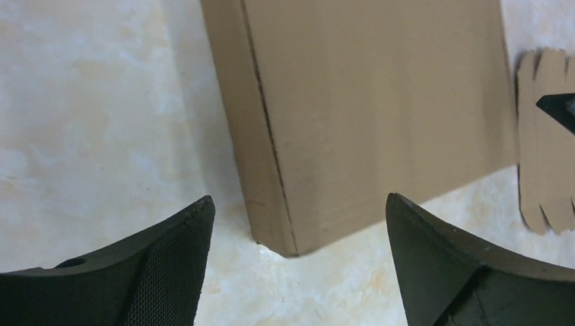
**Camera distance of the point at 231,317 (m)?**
About 0.242 m.

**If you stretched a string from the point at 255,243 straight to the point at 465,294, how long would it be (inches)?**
About 7.4 in.

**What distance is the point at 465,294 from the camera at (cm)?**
About 7.6 cm.

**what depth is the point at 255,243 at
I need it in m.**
About 0.249 m.

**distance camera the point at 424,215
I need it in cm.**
About 11.4 cm.

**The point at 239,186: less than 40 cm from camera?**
Yes.

